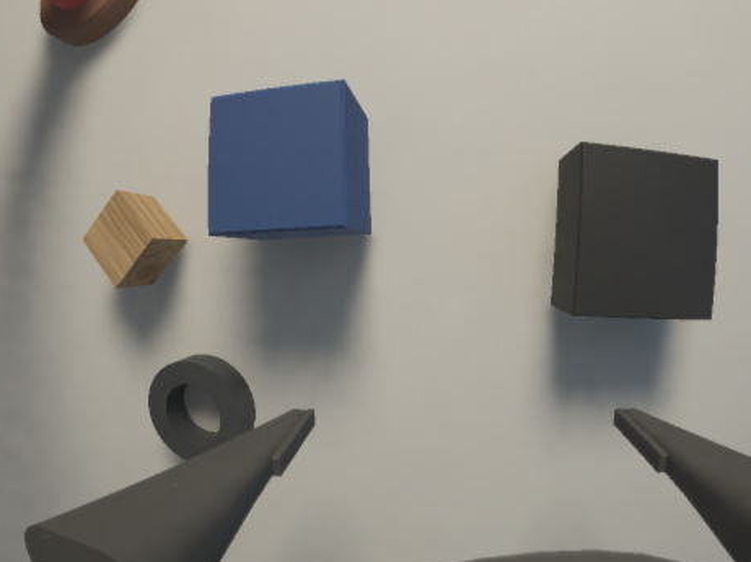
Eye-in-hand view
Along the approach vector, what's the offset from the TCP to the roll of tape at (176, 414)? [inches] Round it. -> Close to 2 in.
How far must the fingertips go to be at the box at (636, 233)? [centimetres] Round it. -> The gap is 10 cm.
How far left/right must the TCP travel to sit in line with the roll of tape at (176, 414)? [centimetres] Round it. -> Approximately 15 cm to the left.
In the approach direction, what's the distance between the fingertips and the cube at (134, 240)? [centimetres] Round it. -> Looks like 4 cm.
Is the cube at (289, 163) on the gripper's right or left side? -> That's left.
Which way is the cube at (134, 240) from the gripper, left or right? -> Pretty sure it's left.
